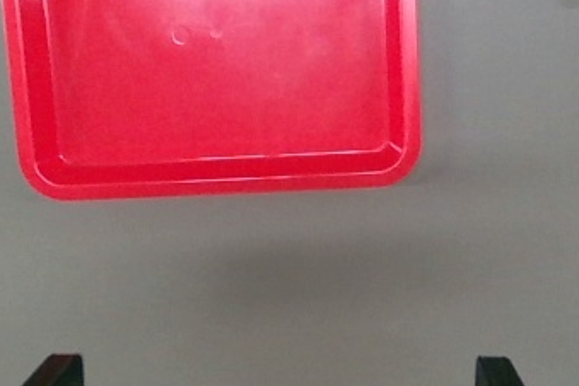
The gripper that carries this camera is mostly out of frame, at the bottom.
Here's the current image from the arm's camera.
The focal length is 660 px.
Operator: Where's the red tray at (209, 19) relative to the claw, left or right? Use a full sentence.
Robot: Horizontally, the red tray is offset from the gripper to the left.
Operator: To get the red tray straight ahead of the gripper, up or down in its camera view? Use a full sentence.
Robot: To aim directly at the red tray, the end effector must shift, in its own camera frame, up.
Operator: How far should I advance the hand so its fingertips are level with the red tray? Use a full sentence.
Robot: The gripper's remaining advance to be level with the red tray is 40.2 centimeters.
